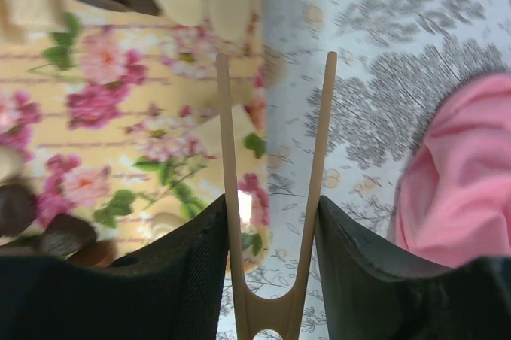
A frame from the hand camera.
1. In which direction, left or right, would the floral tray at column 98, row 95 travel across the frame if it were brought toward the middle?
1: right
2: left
1
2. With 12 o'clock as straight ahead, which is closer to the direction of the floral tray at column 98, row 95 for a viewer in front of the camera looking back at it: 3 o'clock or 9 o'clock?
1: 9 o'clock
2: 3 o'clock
2
